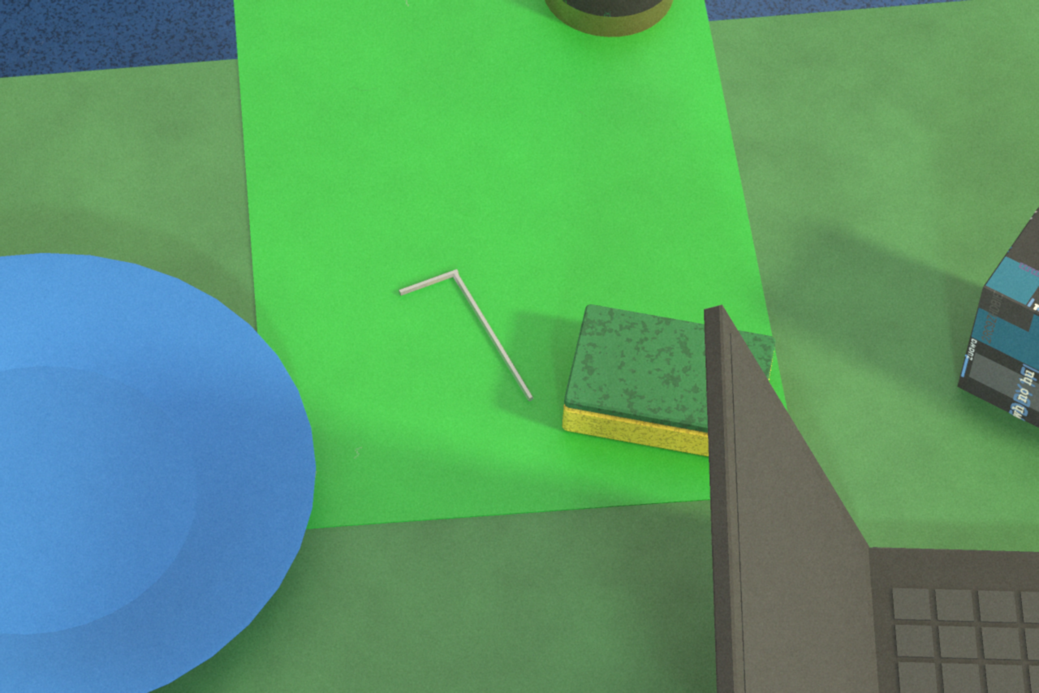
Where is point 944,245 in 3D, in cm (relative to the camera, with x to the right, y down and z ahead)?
(20.8, -4.9, 144.3)

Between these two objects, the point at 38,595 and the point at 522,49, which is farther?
the point at 522,49

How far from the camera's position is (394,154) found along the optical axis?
1.464 meters

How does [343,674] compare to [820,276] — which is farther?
[820,276]

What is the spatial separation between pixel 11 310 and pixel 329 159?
181 millimetres

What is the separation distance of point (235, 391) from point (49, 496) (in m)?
0.098

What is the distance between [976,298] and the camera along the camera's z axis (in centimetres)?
142.3

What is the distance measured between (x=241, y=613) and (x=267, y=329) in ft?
0.559

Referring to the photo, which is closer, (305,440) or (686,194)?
(305,440)

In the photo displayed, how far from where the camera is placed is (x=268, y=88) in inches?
58.58

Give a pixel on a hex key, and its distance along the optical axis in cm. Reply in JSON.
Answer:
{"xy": [480, 318], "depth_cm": 140.1}

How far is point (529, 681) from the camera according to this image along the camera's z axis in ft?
4.218

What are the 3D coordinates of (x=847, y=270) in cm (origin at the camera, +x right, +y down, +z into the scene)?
(15.9, -3.7, 143.1)

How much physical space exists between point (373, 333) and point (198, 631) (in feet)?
0.626

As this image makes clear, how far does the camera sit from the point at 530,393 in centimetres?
137.5

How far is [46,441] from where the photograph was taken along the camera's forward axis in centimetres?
134.8

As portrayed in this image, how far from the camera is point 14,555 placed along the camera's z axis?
1310 millimetres

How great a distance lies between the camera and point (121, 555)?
1.312m
